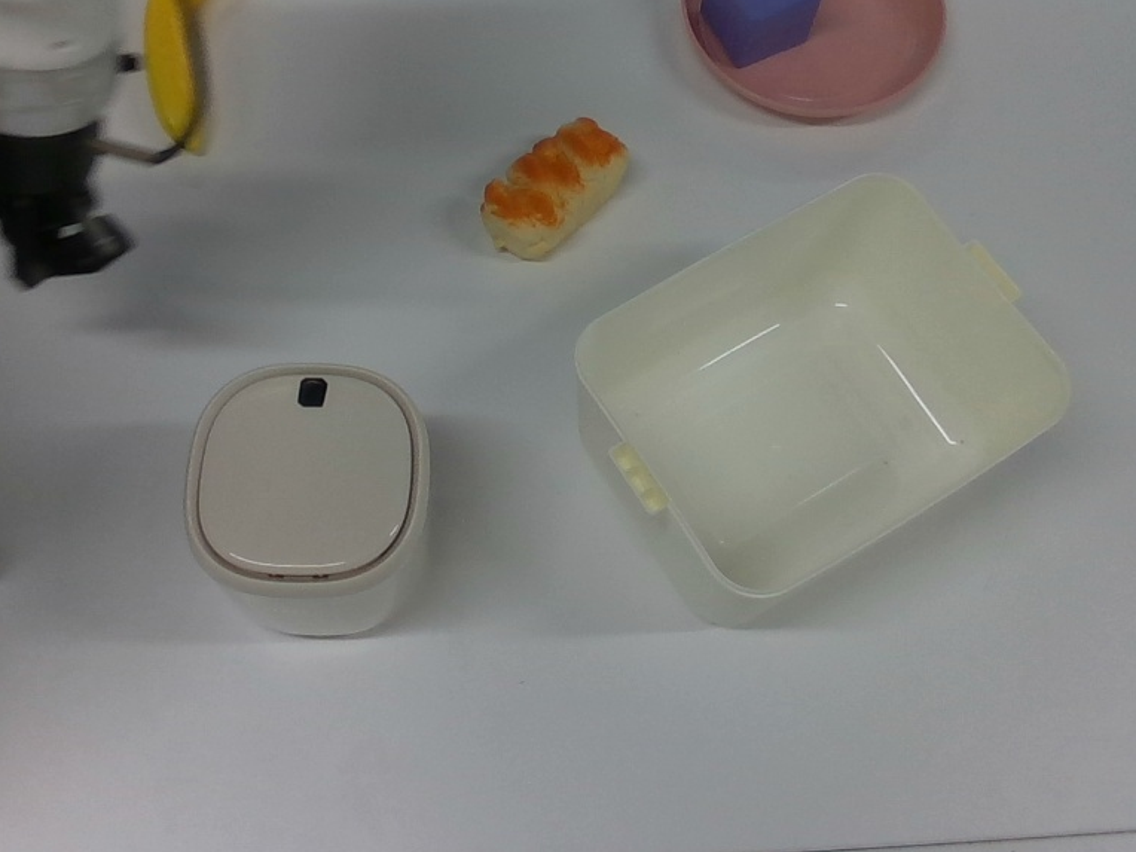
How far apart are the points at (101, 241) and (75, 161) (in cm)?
5.9
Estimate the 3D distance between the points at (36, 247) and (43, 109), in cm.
15.4
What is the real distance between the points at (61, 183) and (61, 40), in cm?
11.1
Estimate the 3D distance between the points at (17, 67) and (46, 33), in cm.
2.3
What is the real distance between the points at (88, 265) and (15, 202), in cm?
5.0
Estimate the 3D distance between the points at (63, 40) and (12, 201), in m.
0.149
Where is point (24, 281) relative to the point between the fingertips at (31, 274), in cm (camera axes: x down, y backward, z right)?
0.5, 1.4, 0.1
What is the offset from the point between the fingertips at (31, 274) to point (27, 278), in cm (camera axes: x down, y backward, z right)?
0.3, 1.6, 0.3
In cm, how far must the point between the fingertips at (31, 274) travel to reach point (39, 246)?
5.4
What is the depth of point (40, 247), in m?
0.757
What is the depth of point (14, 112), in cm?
61.8
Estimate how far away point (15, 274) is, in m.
0.791
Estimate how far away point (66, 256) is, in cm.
72.8
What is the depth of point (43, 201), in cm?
70.7
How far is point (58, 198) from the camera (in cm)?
69.9
